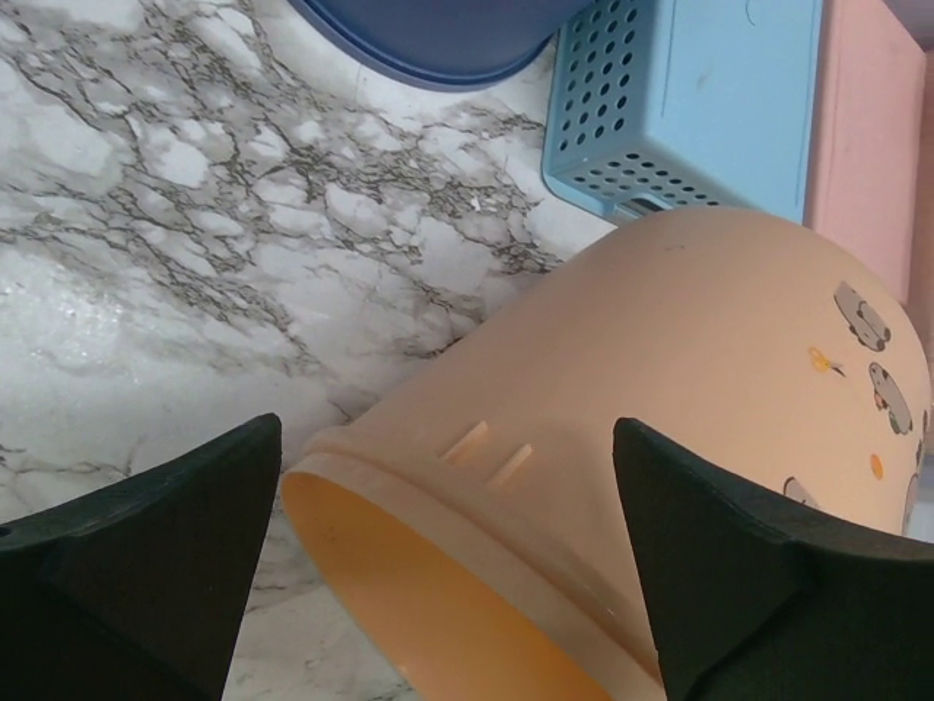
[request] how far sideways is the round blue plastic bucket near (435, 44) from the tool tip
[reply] Looks like 0.5in left.
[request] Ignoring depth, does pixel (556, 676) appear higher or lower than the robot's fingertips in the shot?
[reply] Pixel (556, 676) is lower in the shot.
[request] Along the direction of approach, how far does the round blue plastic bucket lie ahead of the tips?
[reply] Something like 10.3in.
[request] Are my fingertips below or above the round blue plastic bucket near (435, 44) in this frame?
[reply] The fingertips appear below the round blue plastic bucket near (435, 44) in the frame.
